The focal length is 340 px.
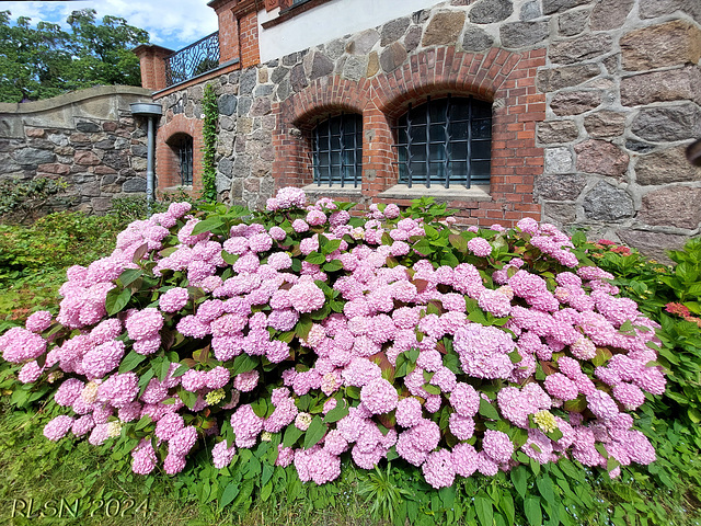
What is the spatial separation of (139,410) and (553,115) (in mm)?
4002

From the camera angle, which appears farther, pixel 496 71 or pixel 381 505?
pixel 496 71

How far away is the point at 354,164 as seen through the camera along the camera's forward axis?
5051 millimetres

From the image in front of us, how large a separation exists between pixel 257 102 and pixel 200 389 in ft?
17.4

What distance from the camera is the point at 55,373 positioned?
1.87 metres

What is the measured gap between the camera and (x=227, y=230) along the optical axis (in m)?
2.03

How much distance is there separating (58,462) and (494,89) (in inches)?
178

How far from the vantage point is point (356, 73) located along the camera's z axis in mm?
4520

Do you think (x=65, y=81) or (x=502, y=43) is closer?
(x=502, y=43)

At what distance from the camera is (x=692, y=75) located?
8.97 ft

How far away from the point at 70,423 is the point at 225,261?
3.93 ft

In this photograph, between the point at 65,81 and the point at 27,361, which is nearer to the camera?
the point at 27,361

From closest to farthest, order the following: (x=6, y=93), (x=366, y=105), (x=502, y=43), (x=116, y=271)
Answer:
(x=116, y=271) → (x=502, y=43) → (x=366, y=105) → (x=6, y=93)

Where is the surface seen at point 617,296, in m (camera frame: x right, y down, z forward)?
(1.62, 0.20, 2.07)

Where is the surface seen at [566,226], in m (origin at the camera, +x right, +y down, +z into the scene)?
(2.12, -0.36, 3.35)

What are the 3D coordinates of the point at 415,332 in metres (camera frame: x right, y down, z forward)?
(0.31, 0.33, 1.60)

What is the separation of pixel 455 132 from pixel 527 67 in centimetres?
101

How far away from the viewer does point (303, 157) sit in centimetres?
550

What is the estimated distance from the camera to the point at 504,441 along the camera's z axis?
138 centimetres

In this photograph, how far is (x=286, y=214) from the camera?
2.23 meters

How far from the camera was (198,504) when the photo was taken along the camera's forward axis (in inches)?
63.0

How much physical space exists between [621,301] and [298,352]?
5.54 feet

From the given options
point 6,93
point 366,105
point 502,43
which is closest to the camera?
point 502,43
